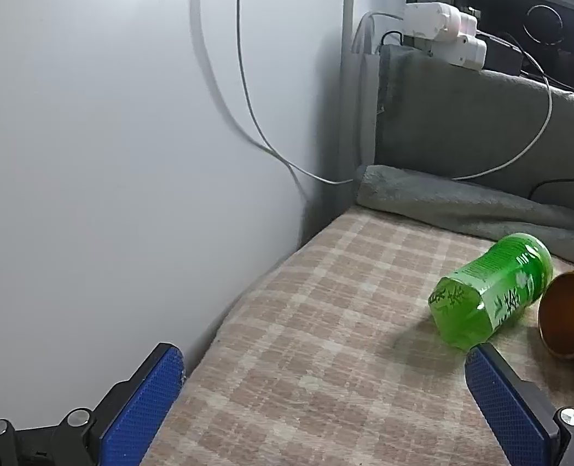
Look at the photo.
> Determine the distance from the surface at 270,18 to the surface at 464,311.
299 millimeters
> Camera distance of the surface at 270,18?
268 millimeters
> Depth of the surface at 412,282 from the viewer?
299 millimeters
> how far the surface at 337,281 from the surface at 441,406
149 millimeters
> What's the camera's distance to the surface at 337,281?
305 millimeters
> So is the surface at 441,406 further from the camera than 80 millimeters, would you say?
Yep
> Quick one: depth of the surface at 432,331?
244 millimeters
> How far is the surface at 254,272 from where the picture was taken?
369 millimeters
